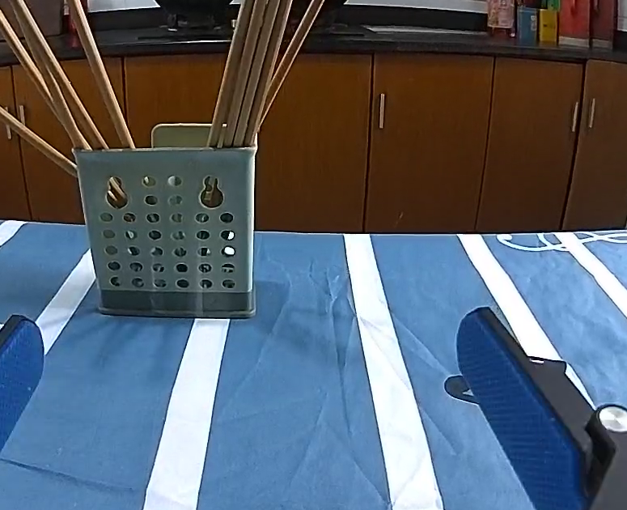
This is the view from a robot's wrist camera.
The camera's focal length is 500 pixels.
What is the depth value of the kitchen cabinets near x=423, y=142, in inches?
61.4
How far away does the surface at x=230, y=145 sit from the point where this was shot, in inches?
13.1
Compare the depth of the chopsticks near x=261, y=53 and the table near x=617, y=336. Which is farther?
table
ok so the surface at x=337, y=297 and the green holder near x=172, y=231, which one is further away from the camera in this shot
surface at x=337, y=297
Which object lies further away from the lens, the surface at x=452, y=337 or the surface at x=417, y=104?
surface at x=417, y=104
